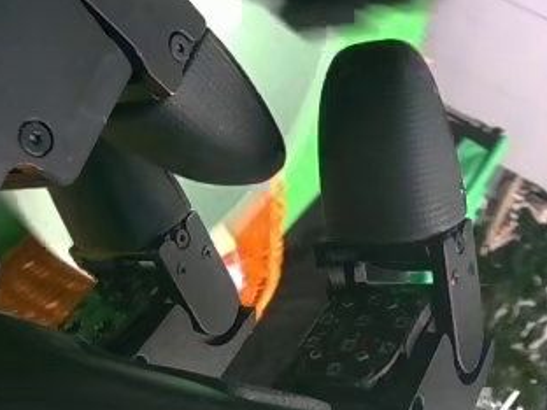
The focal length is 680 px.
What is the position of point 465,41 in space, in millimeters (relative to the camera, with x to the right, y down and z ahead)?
(756, -647, 2668)

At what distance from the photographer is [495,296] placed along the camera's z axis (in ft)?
13.992

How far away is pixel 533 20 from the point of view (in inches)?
95.72

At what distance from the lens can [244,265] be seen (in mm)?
553

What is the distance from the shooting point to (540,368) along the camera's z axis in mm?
4369

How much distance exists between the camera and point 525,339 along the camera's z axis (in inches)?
171.51

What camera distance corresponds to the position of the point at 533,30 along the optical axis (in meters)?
2.454

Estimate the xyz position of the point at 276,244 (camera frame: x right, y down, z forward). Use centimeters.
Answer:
(0.3, 3.2, 54.6)

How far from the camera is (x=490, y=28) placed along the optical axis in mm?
2566

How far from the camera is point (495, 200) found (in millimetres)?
3446

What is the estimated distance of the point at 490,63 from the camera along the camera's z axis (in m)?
2.656
